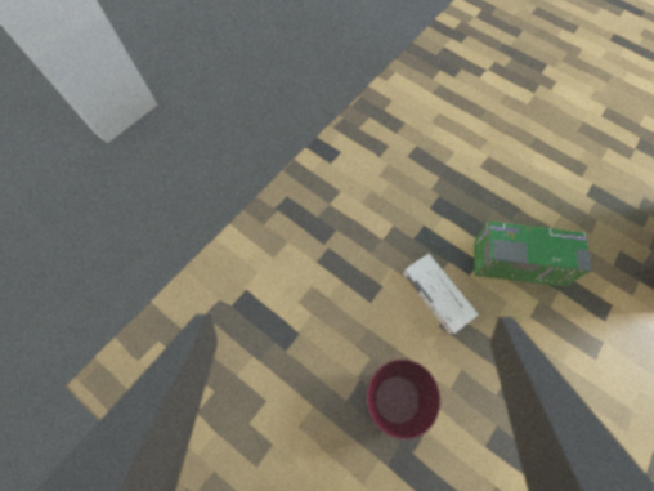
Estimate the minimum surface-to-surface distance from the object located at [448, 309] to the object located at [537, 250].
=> About 1.0 inches
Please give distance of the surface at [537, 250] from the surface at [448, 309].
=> About 3.4 inches
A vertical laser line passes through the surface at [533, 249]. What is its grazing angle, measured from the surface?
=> About 90°
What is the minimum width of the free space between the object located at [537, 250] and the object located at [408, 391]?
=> About 3.9 inches
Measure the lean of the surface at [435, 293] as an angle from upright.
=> About 89°
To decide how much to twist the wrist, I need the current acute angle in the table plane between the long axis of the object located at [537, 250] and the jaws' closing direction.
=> About 6°
